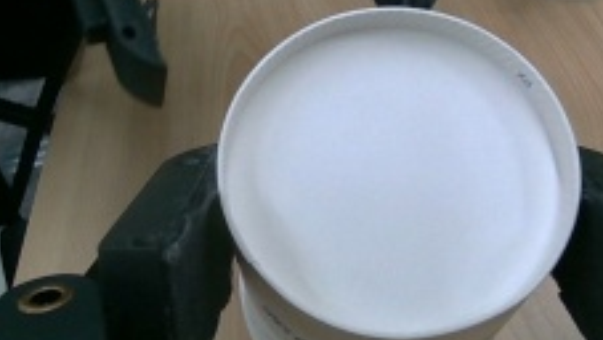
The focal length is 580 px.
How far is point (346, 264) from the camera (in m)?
0.082
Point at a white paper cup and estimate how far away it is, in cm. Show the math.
Pixel: (399, 168)
Opposite edges: (239, 93), (516, 307)
Size in the image = sqrt((516 - 239)^2 + (307 - 93)^2) = 350 px
True size: about 5.1 cm
Depth = focal length * true size / size in the image = 580 * 5.1 / 350 = 8.5 cm
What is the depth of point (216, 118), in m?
0.340
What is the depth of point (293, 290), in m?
0.080
